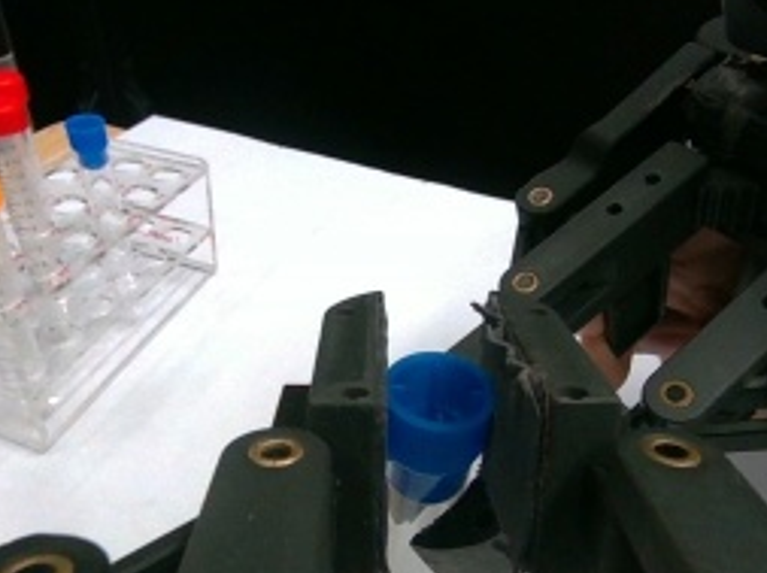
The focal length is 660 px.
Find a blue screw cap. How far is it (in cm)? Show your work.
Position in the image: (435, 419)
Edges: (441, 353), (441, 501)
Size in pixels = 501 - 353 = 148 px
True size: about 2.3 cm
Depth = focal length * true size / size in pixels = 660 * 2.3 / 148 = 10.3 cm
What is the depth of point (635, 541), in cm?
6.4
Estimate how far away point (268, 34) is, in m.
1.010
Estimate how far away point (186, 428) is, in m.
0.305
